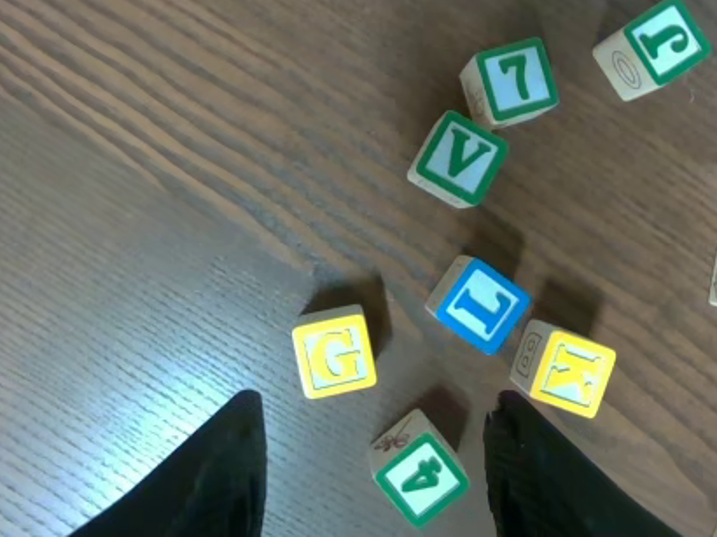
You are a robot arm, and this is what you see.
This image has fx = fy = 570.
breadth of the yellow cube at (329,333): 3 cm.
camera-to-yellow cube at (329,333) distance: 23 cm.
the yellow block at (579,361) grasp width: 3 cm.
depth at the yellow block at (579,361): 24 cm.
